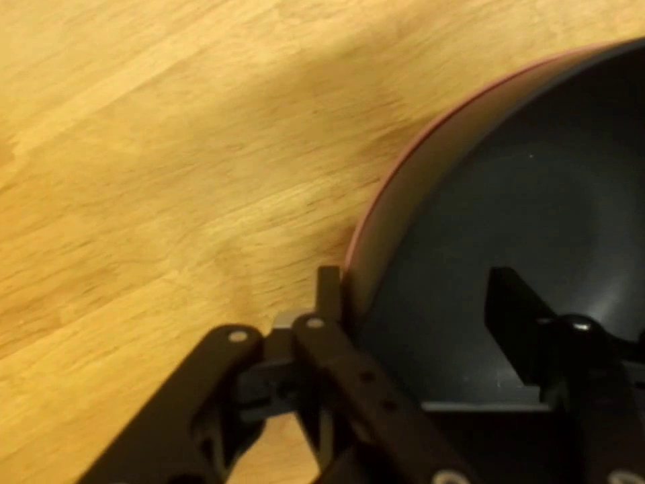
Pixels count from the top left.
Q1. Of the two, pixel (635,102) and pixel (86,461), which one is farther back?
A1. pixel (86,461)

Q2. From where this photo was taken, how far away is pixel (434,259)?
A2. 20.0 cm

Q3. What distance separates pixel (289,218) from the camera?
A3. 22.7 cm

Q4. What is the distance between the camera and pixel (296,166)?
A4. 22.0 cm

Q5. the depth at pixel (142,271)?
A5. 23.7 cm

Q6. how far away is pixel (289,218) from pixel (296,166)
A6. 2.4 cm

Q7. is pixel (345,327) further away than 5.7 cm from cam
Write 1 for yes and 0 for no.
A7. 1

